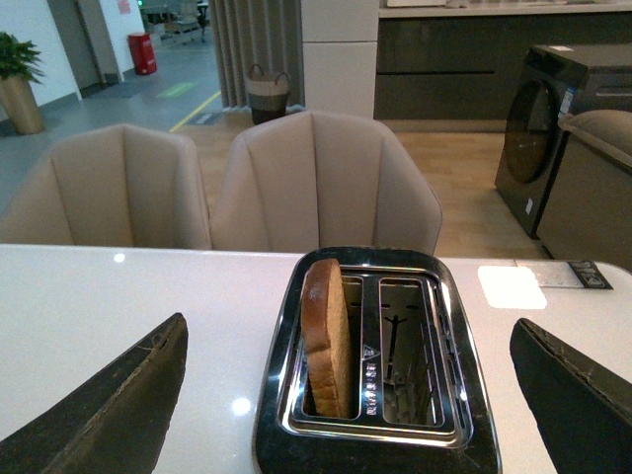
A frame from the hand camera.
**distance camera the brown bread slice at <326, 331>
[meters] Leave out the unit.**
0.271

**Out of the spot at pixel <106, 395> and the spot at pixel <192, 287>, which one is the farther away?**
spot at pixel <192, 287>

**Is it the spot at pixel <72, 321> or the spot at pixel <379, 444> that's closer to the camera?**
spot at pixel <379, 444>

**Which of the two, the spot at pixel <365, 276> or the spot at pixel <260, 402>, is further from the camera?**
spot at pixel <365, 276>

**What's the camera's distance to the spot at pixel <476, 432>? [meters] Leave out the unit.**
0.239

